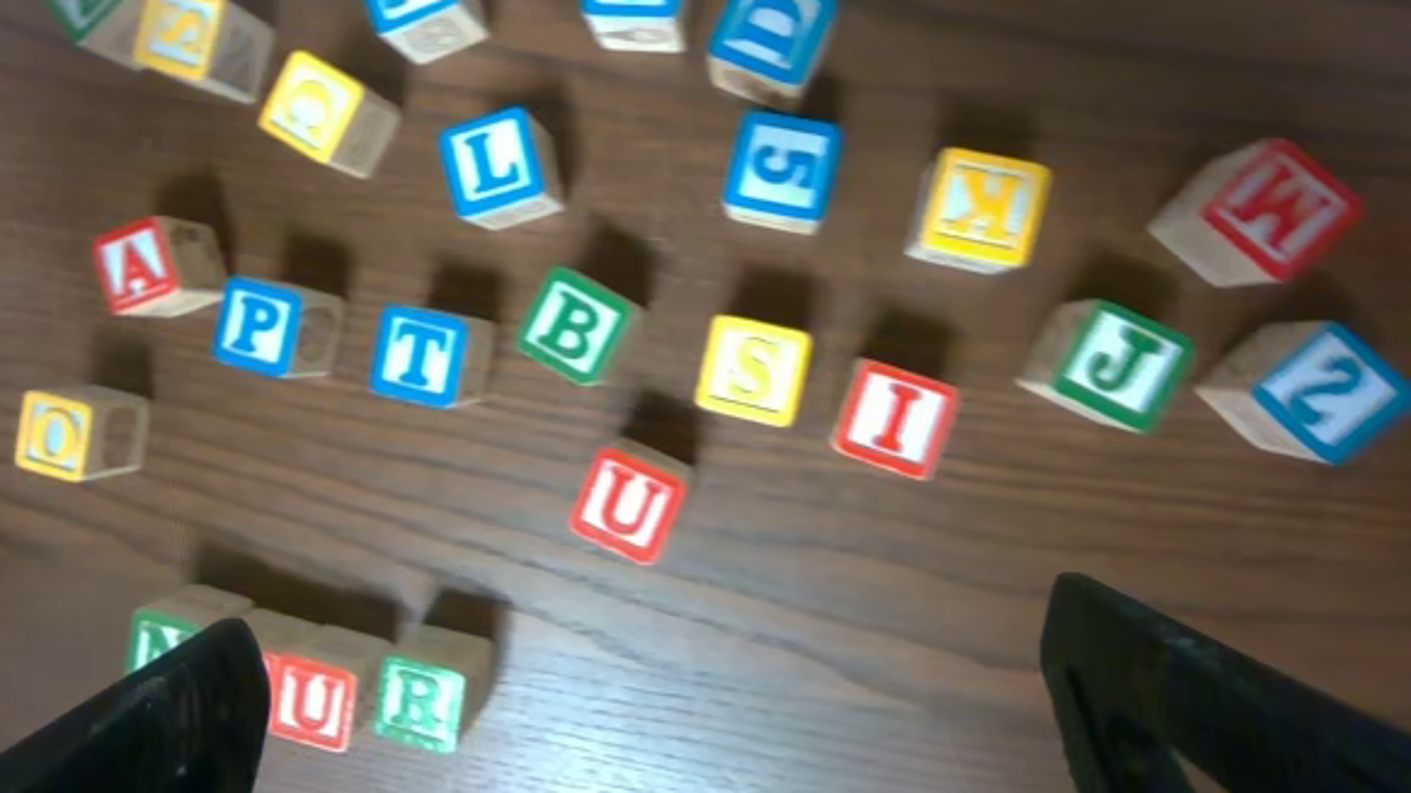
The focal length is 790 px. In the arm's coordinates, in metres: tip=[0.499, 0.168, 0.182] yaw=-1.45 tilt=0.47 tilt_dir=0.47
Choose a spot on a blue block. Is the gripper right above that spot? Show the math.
Blue block: pixel (777, 195)
Spot straight below the gripper: (720, 483)
Gap right in the picture ~ 0.019 m
Gap up in the picture ~ 0.093 m
Picture right, in the arm's axes = (cos(yaw), sin(yaw)) = (cos(-1.45), sin(-1.45)) = (0.121, -0.993)
Picture up, in the arm's axes = (-sin(yaw), cos(yaw)) = (0.993, 0.121)
Move = gap right * picture right + gap up * picture up = 0.019 * (0.121, -0.993) + 0.093 * (0.993, 0.121) = (0.095, -0.008) m
Goal = tip + move = (0.499, 0.168) + (0.095, -0.008) = (0.594, 0.160) m
Distance to move = sqrt(0.095**2 + (-0.008)**2) = 0.095 m
Lined up (within 0.02 m)? 0.095 >= 0.02, so no
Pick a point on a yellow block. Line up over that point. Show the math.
Yellow block: pixel (757, 352)
Spot straight below the gripper: (720, 483)
Gap right in the picture ~ 0.013 m
Gap up in the picture ~ 0.045 m
Picture right, in the arm's axes = (cos(yaw), sin(yaw)) = (cos(-1.45), sin(-1.45)) = (0.121, -0.993)
Picture up, in the arm's axes = (-sin(yaw), cos(yaw)) = (0.993, 0.121)
Move = gap right * picture right + gap up * picture up = 0.013 * (0.121, -0.993) + 0.045 * (0.993, 0.121) = (0.046, -0.007) m
Goal = tip + move = (0.499, 0.168) + (0.046, -0.007) = (0.545, 0.161) m
Distance to move = sqrt(0.046**2 + (-0.007)**2) = 0.047 m
Already lined up (within 0.02 m)? 0.047 >= 0.02, so no
